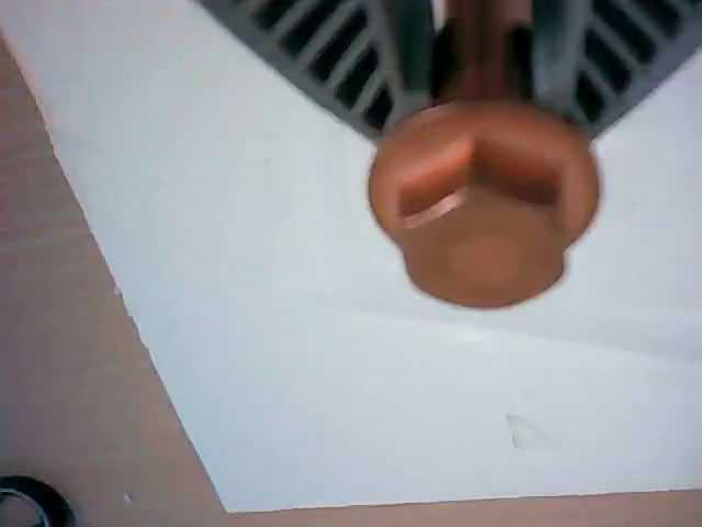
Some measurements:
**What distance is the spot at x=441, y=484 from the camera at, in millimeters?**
That's 248mm.

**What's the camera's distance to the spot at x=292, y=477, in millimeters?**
231mm from the camera.

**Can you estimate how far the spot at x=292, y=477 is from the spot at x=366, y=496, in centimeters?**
It comes to 3.9cm.

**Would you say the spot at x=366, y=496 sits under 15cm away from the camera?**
no

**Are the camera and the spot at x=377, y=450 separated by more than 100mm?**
yes

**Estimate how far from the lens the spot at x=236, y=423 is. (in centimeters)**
Approximately 22.8cm.

